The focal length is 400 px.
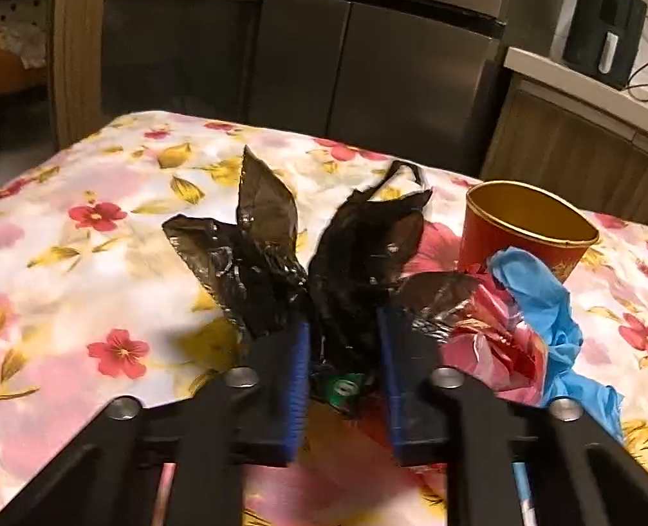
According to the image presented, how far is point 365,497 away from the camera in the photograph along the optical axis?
0.453 ft

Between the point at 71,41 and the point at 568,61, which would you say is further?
the point at 568,61

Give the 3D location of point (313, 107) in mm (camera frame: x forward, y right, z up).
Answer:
(981, -30, 409)

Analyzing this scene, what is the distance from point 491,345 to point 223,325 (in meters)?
0.129

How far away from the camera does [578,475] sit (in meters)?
0.050

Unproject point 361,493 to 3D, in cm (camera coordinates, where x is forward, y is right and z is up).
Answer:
(13.9, 1.4, -9.5)

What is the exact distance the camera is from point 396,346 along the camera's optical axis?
0.093 metres

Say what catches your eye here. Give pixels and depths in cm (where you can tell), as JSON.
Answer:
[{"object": "blue glove", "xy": [543, 307], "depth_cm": 16.8}, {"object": "red cup", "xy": [527, 229]}, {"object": "black bag", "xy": [324, 261], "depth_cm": 10.7}]

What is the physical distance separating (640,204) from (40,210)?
99.2 centimetres

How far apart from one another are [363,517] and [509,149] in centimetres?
88.0

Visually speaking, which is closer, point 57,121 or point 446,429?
point 446,429

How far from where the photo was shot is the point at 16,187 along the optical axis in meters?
0.262

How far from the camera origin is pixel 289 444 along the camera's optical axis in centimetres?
7.0

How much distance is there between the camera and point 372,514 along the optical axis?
132mm

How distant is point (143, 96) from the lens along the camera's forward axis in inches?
37.77

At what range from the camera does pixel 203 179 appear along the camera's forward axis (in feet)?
1.005

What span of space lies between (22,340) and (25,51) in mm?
1646

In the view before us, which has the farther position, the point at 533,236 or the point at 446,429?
the point at 533,236
